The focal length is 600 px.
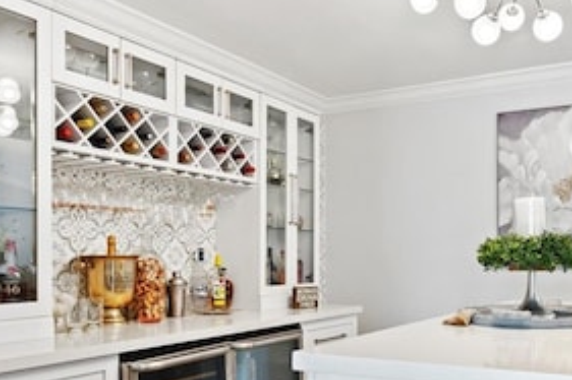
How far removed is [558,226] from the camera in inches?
135

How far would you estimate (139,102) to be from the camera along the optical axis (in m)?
2.78

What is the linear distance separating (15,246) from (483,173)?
270cm

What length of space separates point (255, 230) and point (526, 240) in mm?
1949

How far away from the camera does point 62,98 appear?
2537 mm

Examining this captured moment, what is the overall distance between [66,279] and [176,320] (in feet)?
1.74

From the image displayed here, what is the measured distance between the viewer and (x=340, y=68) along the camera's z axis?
12.1 ft

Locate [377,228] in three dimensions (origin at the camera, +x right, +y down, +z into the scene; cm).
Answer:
(65, 28, 418)

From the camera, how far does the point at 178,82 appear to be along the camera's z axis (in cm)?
301

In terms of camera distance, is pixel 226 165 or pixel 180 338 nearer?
pixel 180 338

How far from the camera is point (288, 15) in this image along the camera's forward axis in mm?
2940

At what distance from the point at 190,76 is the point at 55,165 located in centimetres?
78

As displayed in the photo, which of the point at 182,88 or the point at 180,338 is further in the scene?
the point at 182,88

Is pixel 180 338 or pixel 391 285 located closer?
pixel 180 338

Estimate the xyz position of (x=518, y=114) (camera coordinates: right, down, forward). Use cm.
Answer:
(144, -46, 369)

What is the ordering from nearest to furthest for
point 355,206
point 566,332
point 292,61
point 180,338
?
1. point 566,332
2. point 180,338
3. point 292,61
4. point 355,206

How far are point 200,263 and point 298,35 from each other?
130cm

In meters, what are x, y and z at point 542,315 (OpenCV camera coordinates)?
(0.74, 0.36, 1.64)

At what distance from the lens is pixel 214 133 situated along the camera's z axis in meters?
3.22

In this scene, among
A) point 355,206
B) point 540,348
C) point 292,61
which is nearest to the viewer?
point 540,348

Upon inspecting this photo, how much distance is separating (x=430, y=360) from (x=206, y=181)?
2279mm

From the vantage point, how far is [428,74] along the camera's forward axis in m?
3.79

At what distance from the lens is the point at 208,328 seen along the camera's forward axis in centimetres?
258
